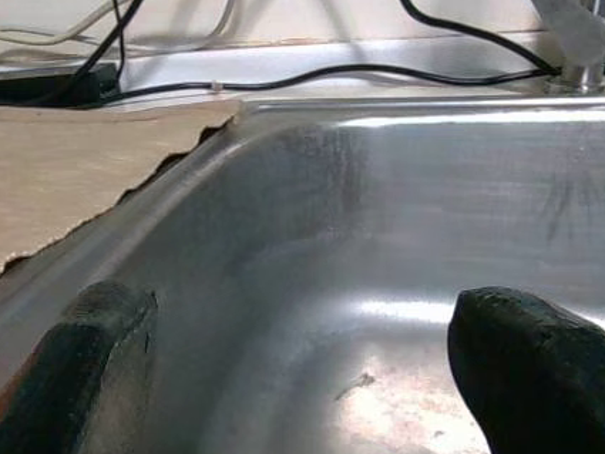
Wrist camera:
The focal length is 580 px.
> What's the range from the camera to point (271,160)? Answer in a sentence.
Seen from the camera, point (271,160) lies at a depth of 40.7 centimeters.
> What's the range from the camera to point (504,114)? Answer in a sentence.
Seen from the camera, point (504,114) lies at a depth of 41.9 centimeters.
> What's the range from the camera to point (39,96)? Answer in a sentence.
Seen from the camera, point (39,96) lies at a depth of 52.1 centimeters.
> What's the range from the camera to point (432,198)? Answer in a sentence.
Seen from the camera, point (432,198) lies at a depth of 44.4 centimeters.
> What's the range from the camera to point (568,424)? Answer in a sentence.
Seen from the camera, point (568,424) lies at a depth of 6.9 centimeters.
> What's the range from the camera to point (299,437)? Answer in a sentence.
Seen from the camera, point (299,437) lies at a depth of 37.2 centimeters.
